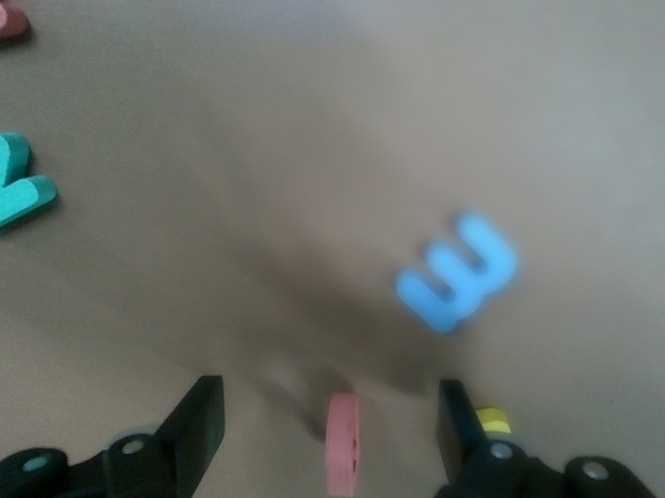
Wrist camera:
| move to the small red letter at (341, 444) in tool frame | 4 mm to the right / 3 mm down / 17 mm back |
